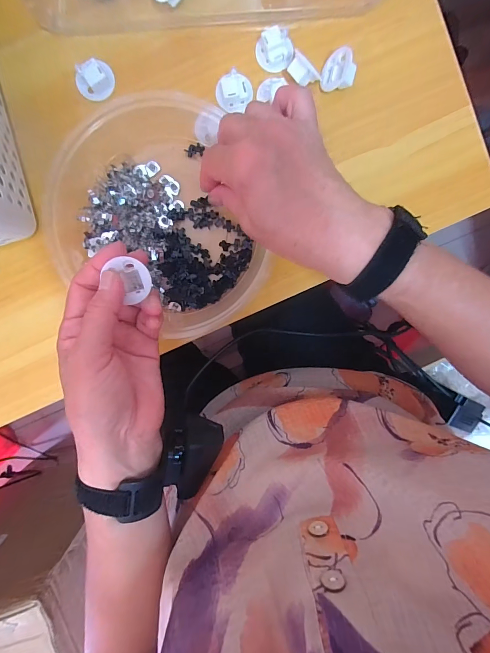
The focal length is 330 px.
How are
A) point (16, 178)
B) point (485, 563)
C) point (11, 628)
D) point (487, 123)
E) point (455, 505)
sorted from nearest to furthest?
point (485, 563), point (455, 505), point (16, 178), point (11, 628), point (487, 123)

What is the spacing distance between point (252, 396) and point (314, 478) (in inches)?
4.62

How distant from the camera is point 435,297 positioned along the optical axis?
0.204 metres

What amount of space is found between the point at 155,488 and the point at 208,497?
4.8cm

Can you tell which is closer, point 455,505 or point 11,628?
point 455,505

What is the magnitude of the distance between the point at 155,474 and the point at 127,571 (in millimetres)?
72

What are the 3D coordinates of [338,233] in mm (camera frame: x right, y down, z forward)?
(57, -56, 198)

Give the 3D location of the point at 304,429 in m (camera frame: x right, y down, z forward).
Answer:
(0.051, 0.089, 0.284)

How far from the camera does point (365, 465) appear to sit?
22.1cm

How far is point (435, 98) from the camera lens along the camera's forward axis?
0.303 metres

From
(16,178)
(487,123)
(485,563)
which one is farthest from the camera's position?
(487,123)

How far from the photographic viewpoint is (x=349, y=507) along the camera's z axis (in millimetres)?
227

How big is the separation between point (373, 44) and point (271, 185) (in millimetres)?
220

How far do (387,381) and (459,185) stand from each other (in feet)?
0.674

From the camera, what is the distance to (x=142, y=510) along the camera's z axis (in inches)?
9.02

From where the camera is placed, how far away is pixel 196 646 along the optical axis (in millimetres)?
187

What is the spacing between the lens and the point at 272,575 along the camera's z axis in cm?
19.9

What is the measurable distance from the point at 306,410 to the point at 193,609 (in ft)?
0.522

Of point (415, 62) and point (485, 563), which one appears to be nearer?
point (485, 563)

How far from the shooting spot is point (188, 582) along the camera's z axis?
0.217 meters

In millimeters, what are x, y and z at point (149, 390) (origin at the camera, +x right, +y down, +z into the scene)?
(-69, 47, 237)

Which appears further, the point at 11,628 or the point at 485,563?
the point at 11,628

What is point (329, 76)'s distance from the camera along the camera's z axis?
29.1 cm
